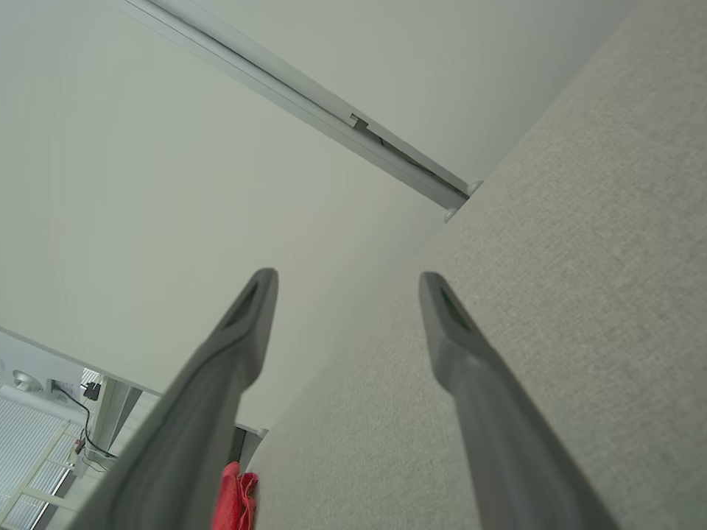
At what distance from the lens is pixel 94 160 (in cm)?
69.1

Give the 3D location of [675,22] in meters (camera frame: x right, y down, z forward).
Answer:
(0.228, -0.171, 0.239)

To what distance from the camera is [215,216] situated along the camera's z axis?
2.445 ft

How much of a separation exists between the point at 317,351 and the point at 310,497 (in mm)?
596

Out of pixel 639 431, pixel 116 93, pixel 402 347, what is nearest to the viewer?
pixel 639 431

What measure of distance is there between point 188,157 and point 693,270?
727 mm

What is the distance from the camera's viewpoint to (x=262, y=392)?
107.6 centimetres

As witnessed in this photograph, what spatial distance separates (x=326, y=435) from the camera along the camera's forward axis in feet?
1.324

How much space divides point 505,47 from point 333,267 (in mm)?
511

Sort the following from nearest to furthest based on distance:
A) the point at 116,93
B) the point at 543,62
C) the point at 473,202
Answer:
1. the point at 473,202
2. the point at 543,62
3. the point at 116,93

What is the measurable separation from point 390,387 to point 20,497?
120.56 inches

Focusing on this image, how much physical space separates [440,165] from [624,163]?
17.87 inches

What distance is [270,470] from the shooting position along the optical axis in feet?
1.718

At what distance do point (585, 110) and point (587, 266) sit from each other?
0.159 m

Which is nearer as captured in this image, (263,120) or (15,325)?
(263,120)

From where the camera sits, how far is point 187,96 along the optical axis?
614 millimetres

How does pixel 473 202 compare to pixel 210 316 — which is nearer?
pixel 473 202

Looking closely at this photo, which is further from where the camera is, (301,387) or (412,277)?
(301,387)

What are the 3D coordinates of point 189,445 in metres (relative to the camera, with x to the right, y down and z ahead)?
(-0.027, 0.030, 0.060)

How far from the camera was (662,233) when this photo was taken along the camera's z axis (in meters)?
0.178

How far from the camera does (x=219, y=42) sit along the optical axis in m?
0.571

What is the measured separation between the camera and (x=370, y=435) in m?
0.323

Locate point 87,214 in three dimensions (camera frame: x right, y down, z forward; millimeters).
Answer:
(-575, -109, 762)
